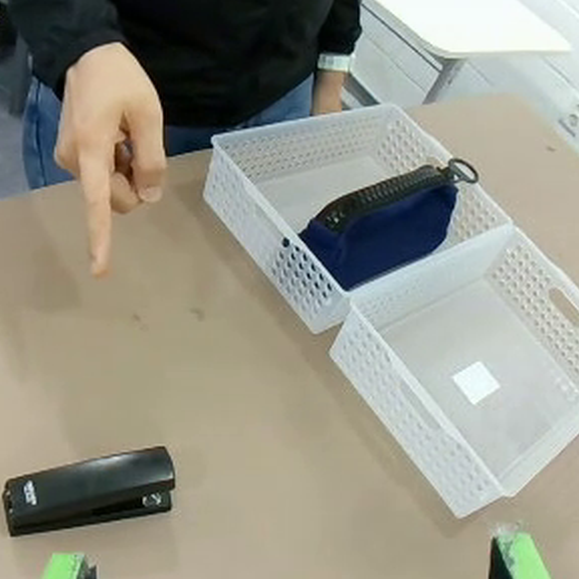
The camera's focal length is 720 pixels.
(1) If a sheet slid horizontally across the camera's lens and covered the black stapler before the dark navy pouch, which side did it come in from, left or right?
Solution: left
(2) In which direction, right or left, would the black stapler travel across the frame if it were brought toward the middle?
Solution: right
